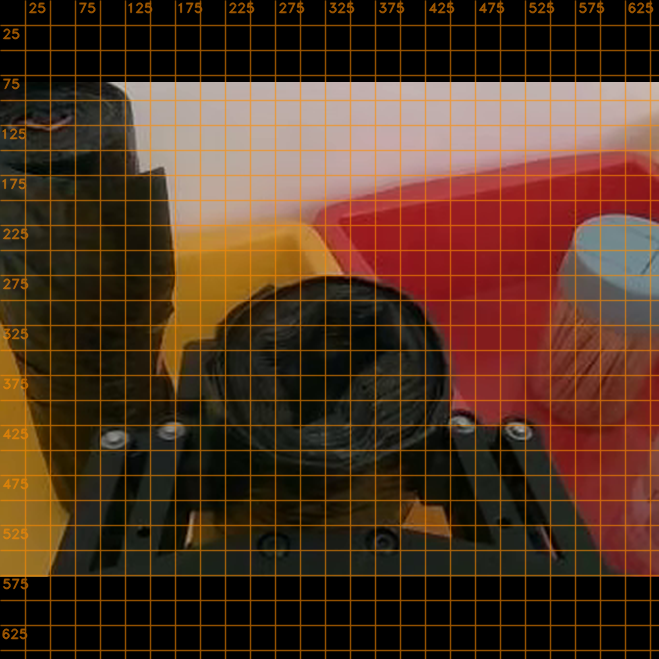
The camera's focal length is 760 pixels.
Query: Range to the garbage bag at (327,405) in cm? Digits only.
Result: 15.3
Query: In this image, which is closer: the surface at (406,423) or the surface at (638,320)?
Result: surface at (406,423)
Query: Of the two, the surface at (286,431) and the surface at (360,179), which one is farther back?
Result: surface at (360,179)
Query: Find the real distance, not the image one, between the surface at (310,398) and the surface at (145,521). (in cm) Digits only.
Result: 3.9
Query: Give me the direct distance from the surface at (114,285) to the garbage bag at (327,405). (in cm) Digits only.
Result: 8.0
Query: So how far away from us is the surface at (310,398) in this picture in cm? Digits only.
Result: 15.3
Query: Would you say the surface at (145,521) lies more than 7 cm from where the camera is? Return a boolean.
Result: True
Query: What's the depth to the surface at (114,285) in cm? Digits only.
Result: 20.2
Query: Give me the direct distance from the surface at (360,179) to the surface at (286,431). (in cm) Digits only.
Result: 21.8
